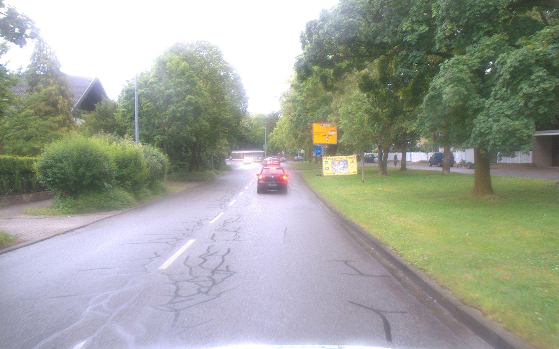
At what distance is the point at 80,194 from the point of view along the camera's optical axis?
1794 centimetres

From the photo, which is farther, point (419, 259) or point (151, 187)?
point (151, 187)

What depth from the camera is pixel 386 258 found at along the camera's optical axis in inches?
319

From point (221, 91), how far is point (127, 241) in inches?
1241

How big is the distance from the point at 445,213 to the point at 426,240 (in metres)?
4.24

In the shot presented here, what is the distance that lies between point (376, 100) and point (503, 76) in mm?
9836

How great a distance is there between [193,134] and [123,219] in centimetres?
2420

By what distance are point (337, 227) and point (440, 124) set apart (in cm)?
750

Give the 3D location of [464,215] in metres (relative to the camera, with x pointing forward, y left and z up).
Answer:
(12.14, -4.67, -1.09)

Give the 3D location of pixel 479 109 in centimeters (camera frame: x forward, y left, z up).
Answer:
(1358, -566, 171)

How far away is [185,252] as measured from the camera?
8373mm

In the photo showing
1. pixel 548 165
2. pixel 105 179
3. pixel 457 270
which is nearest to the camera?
pixel 457 270

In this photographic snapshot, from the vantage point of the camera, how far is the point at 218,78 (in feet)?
134

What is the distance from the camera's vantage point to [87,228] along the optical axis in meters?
12.8

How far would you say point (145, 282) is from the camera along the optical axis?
20.8 feet

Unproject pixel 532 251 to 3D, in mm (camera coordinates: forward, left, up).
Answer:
(7508, -3975, -1214)

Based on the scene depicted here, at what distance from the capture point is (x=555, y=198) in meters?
16.1

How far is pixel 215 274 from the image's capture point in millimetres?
6709

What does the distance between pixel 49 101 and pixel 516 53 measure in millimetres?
34260

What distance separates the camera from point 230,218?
544 inches

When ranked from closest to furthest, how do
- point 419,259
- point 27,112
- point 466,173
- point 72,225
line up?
1. point 419,259
2. point 72,225
3. point 27,112
4. point 466,173

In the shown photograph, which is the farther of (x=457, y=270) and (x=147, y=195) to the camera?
(x=147, y=195)

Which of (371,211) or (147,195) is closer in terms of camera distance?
(371,211)
